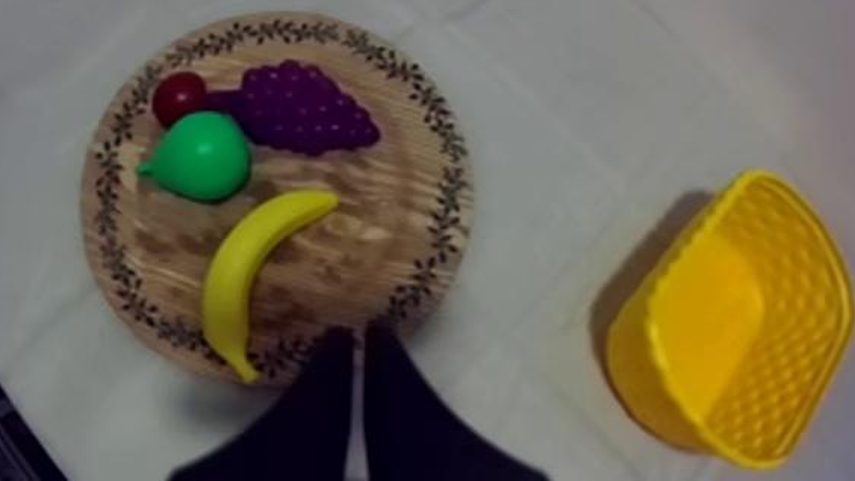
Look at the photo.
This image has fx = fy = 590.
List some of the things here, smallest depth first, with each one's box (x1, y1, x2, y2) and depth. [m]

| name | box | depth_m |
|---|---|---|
| yellow toy banana | [201, 189, 339, 383] | 0.380 |
| green toy fruit | [138, 112, 251, 201] | 0.386 |
| red toy cherry | [153, 73, 209, 129] | 0.408 |
| purple toy grapes | [212, 61, 380, 156] | 0.411 |
| round wooden board | [80, 12, 472, 384] | 0.438 |
| yellow plastic basket | [607, 171, 853, 469] | 0.461 |

